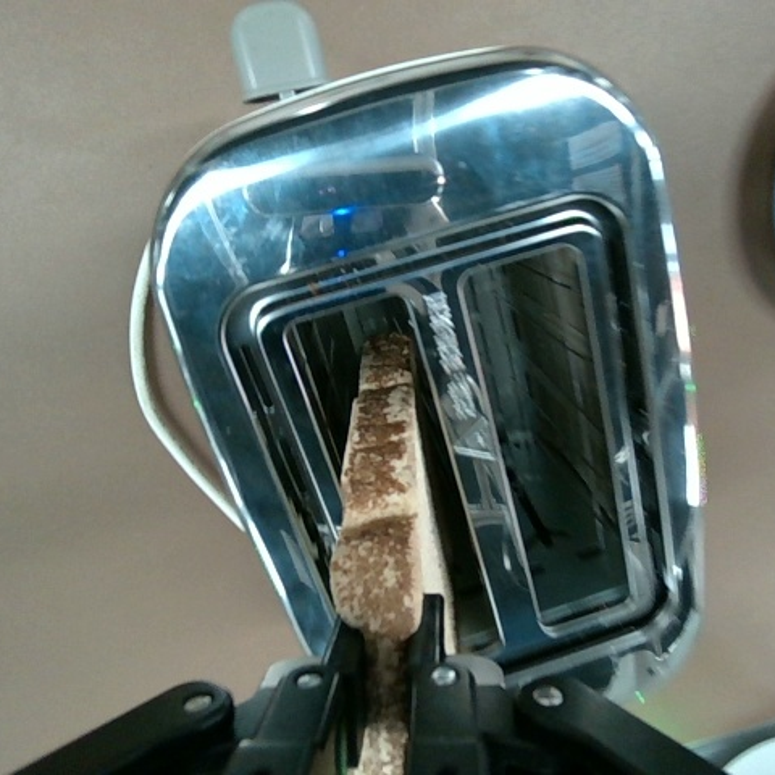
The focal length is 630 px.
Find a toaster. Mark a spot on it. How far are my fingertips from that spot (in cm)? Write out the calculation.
Where the fingertips would meet: at (393, 630), depth ≈ 16.4 cm
Toaster: at (465, 202), depth ≈ 16.8 cm
Forward = object depth - fingertip depth = 16.8 - 16.4 = 0.4 cm
Right of the fingertips ≈ 1.9 cm
Down from the fingertips ≈ -11.4 cm
Straight-line distance = sqrt(forward^2 + right^2 + down^2) = sqrt(0.4^2 + 1.9^2 + (-11.4)^2) = 11.6 cm
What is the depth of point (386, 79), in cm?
15.9
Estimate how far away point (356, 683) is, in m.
0.129
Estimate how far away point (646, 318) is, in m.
0.190
